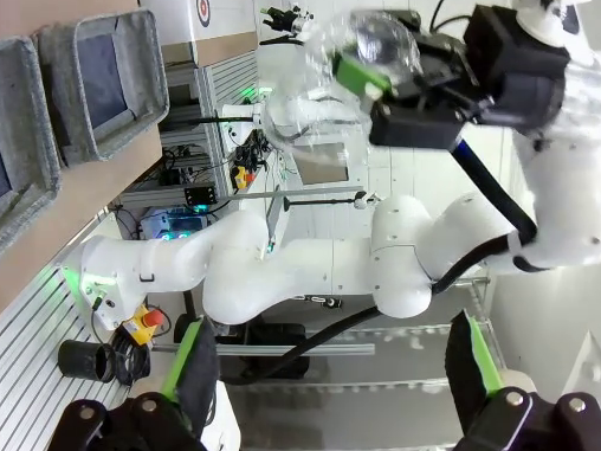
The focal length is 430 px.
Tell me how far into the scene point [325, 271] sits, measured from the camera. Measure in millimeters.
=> 737 millimeters
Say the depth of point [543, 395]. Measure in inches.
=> 99.5 inches
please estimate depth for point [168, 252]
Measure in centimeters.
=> 83.9 centimeters
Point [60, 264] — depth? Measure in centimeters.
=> 78.3 centimeters
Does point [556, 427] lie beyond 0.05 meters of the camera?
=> yes
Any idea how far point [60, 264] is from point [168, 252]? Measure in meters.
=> 0.232 meters
